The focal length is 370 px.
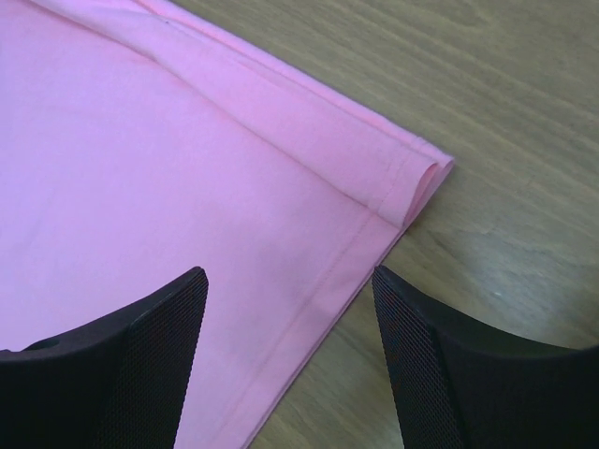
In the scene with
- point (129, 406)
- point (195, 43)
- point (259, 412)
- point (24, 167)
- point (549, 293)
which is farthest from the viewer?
point (24, 167)

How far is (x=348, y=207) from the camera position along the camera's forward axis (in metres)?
0.21

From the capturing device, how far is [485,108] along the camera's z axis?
19.5 cm

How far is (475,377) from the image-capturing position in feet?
0.21

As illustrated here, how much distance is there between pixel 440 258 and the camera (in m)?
0.20

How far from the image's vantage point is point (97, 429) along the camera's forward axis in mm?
72

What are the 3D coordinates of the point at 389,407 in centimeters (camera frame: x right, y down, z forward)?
(4.8, 9.8, 19.9)

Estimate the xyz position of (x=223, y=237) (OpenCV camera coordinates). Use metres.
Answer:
(-0.050, 0.006, 0.236)

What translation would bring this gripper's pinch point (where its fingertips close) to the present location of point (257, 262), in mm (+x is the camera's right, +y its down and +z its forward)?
(-22, 2, 79)

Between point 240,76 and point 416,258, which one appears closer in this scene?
point 416,258

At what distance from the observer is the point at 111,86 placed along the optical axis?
27.4 cm

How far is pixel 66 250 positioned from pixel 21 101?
13.7 centimetres

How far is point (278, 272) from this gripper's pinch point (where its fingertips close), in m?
0.07

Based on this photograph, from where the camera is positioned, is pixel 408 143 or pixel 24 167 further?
pixel 24 167

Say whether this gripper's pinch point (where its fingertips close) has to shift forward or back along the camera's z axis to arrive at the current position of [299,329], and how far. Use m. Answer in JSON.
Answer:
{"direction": "forward", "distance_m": 0.068}

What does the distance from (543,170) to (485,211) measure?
1.34 inches

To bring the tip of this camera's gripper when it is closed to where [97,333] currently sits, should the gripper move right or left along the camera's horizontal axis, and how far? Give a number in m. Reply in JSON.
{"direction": "left", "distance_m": 0.041}

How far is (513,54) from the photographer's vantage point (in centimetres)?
19.2

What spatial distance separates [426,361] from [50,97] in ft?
1.11

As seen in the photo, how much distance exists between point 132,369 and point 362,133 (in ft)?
0.54

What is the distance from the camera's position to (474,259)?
191 mm

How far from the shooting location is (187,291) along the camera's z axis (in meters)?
0.13

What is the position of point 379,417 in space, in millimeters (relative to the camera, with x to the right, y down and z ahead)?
(43, 104, 200)

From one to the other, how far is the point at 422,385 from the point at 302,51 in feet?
0.68

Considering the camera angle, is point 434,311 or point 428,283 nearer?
point 434,311

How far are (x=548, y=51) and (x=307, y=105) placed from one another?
12.9 centimetres

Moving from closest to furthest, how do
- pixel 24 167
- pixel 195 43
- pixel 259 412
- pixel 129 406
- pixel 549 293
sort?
pixel 129 406, pixel 549 293, pixel 259 412, pixel 195 43, pixel 24 167
